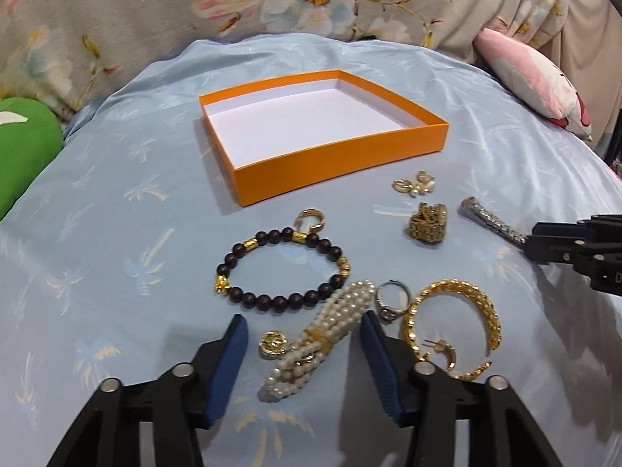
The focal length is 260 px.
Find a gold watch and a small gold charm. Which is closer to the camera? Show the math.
Gold watch: at (429, 222), depth ≈ 14.8 cm
Small gold charm: at (274, 343), depth ≈ 11.8 cm
Depths: 11.8 < 14.8
Closer to the camera: small gold charm
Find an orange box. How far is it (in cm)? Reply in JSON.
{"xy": [336, 160], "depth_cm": 18.2}
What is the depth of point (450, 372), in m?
0.10
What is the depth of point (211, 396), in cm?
6.8
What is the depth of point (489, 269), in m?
0.14
